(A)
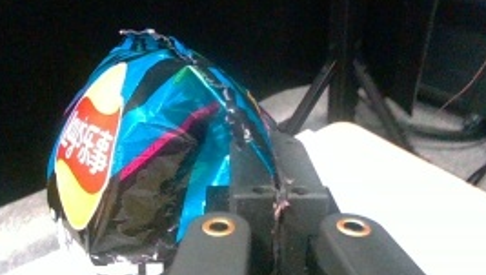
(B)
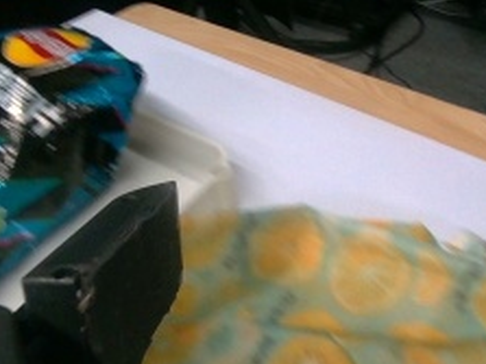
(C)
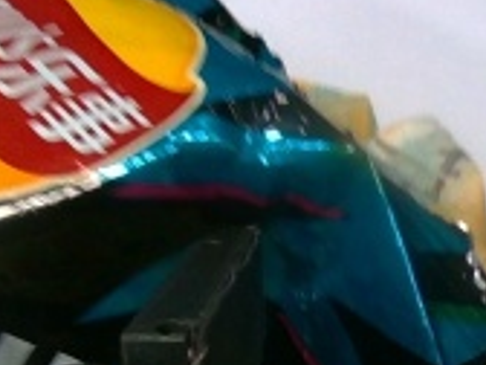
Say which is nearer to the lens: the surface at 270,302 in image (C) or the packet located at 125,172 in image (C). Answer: the packet located at 125,172 in image (C)
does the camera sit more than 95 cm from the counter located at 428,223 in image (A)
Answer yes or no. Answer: no
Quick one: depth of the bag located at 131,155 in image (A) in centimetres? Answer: approximately 11.4 cm
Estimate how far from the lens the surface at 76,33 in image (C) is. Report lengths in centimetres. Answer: approximately 11.3 cm
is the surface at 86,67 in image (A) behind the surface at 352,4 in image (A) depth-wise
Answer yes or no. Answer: no
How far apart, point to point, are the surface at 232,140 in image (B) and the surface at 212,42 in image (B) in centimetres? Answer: approximately 21.7 cm
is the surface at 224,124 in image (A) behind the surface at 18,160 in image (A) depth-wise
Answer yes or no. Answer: no
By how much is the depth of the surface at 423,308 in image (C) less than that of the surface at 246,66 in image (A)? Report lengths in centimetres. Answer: 124.8 cm
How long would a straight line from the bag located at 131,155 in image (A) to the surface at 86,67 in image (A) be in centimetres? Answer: approximately 106.2 cm
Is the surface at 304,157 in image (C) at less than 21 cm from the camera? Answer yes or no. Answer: yes
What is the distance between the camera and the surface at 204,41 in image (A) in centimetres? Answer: approximately 121.5 cm
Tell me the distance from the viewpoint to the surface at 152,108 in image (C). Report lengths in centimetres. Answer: approximately 9.8 cm
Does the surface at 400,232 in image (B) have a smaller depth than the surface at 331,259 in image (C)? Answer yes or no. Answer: no
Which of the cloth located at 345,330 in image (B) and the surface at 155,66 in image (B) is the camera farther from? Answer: the surface at 155,66 in image (B)
